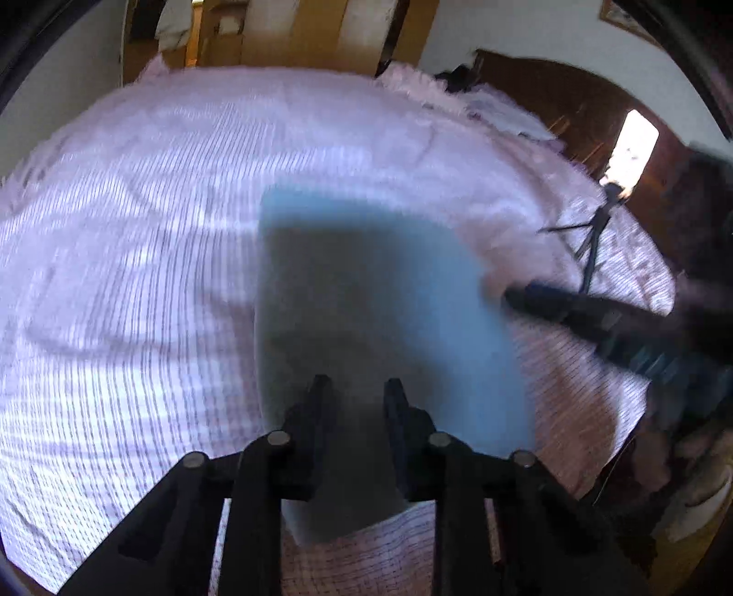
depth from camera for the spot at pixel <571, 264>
0.339 m
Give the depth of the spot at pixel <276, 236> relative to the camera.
0.186 m
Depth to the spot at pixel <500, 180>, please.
0.450 m
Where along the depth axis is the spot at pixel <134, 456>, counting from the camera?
0.099 m
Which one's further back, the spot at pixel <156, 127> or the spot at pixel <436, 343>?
the spot at pixel <156, 127>
